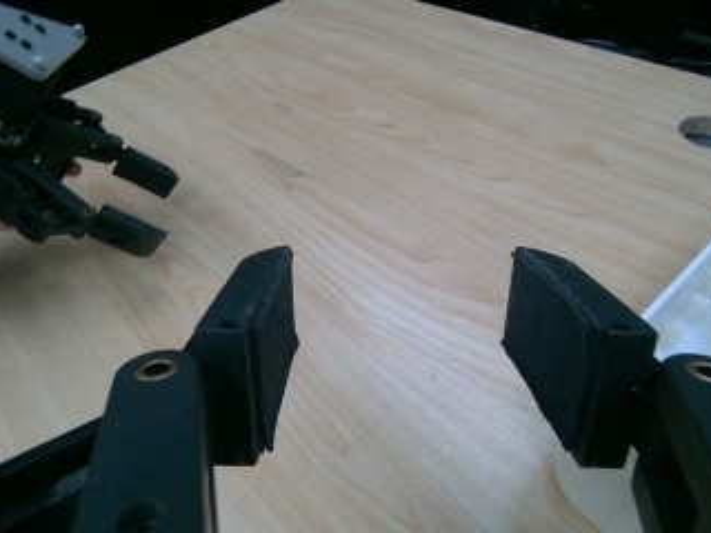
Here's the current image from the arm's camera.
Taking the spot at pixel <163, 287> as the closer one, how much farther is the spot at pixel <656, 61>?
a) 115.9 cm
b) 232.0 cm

a

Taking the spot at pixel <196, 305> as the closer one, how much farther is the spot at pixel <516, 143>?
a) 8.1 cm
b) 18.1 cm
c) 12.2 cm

a

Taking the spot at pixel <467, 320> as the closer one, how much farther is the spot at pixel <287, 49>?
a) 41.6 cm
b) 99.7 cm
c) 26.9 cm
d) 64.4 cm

c

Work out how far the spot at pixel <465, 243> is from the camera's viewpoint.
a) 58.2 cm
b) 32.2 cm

b

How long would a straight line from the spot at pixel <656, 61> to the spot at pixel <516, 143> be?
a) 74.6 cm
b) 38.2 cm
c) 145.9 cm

c

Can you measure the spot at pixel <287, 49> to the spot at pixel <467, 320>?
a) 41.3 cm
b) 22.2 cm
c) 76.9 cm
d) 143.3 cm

a

